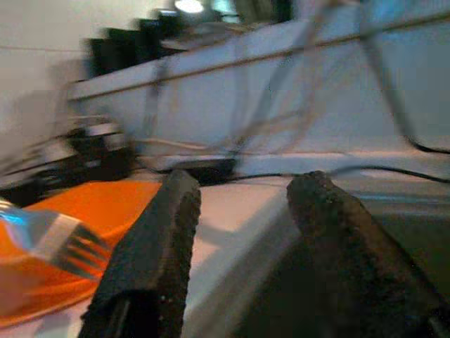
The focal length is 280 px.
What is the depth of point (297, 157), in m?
0.46
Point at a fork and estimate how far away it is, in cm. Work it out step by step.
Position in the image: (57, 239)
Endpoints: (41, 259), (59, 213)
Span in the image = √((59 - 41)² + (259 - 213)²) = 49 px
Real span ≈ 3.2 cm
Distance from the camera = focal length × real span / span in the image = 280 × 3.2 / 49 = 18.3 cm
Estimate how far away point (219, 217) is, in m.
0.38
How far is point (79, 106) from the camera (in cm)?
79.0
